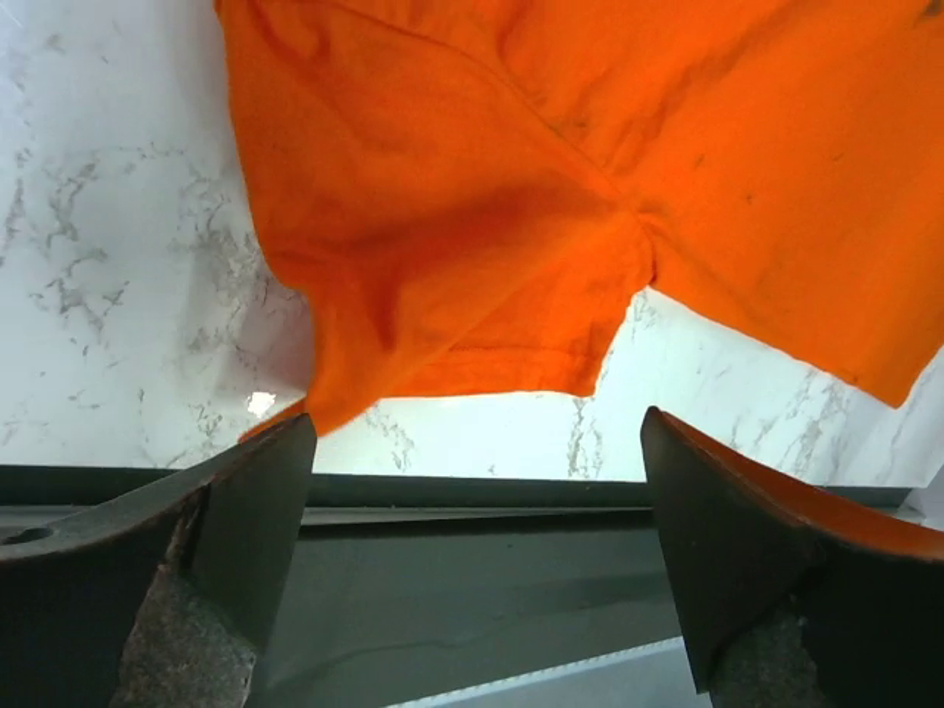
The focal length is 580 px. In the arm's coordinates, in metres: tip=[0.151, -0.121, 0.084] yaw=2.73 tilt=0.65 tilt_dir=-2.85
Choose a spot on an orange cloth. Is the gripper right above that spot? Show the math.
Orange cloth: pixel (474, 170)
Spot straight below the gripper: (395, 349)
Error right in the image ~ 0.042 m
Error up in the image ~ 0.050 m
Image right, in the arm's axes = (cos(yaw), sin(yaw)) = (cos(2.73), sin(2.73)) = (-0.916, 0.400)
Image up, in the arm's axes = (-sin(yaw), cos(yaw)) = (-0.400, -0.916)
Move = error right * image right + error up * image up = 0.042 * (-0.916, 0.400) + 0.050 * (-0.400, -0.916) = (-0.058, -0.029) m
Target = tip + move = (0.151, -0.121) + (-0.058, -0.029) = (0.093, -0.150) m
Distance to move = sqrt((-0.058)**2 + (-0.029)**2) = 0.065 m
Lined up (within 0.02 m)? 0.065 >= 0.02, so no
